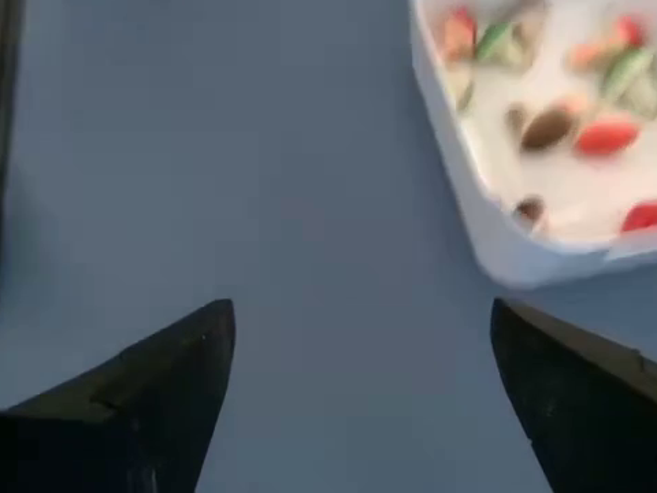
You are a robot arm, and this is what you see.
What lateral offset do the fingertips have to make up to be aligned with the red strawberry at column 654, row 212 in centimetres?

right: 15.3 cm

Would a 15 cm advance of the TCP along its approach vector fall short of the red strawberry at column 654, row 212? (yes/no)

no

